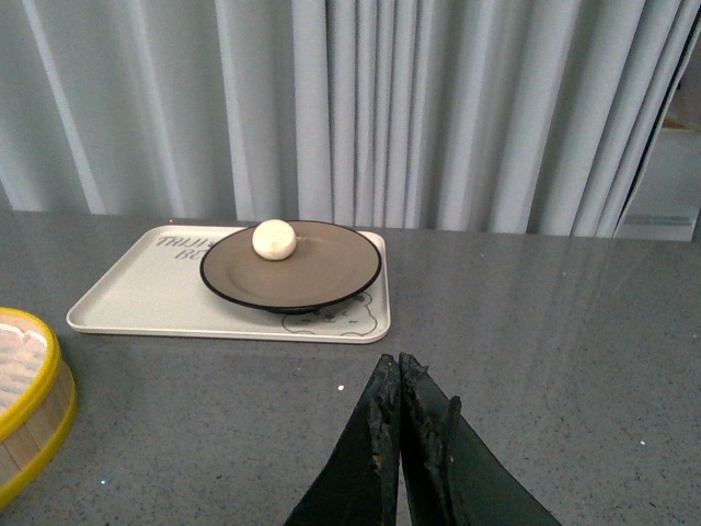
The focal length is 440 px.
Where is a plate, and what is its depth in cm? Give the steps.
Location: (334, 263)
Edges: (200, 267), (380, 267)
Size in the image = 380 - 200 = 180 px
True size ~ 22.1 cm
Depth = focal length * true size / size in the image = 440 * 22.1 / 180 = 54.0 cm
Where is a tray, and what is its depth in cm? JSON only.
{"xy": [151, 295], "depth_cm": 56.0}
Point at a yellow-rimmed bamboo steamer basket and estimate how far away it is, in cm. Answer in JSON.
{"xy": [37, 386], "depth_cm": 33.9}
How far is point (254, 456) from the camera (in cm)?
35.5
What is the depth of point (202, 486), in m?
0.333
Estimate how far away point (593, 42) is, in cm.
58.6
